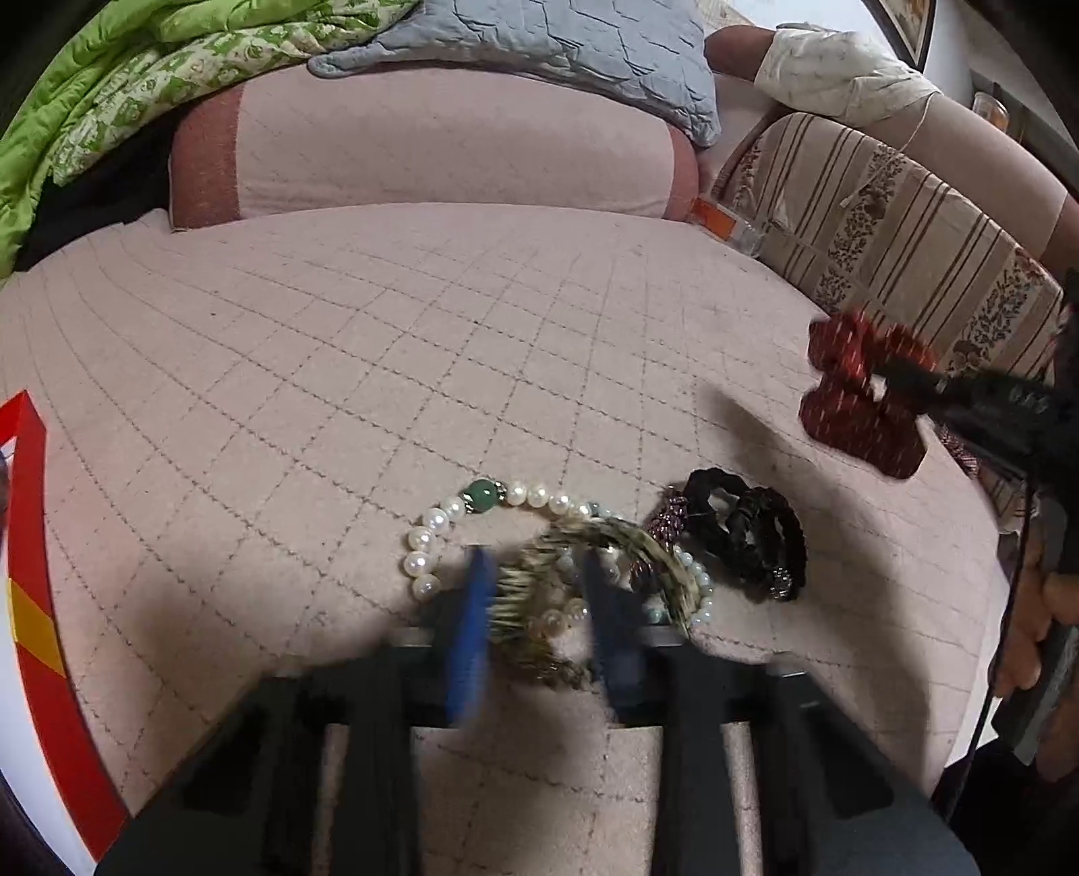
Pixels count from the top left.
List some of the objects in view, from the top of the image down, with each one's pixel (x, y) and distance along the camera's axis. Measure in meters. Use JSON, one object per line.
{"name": "pink bolster cushion", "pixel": [290, 139], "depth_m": 0.293}
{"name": "orange box", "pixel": [711, 216], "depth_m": 0.585}
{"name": "pearl necklace", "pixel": [483, 494], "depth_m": 0.153}
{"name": "black hair tie", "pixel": [761, 541], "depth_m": 0.165}

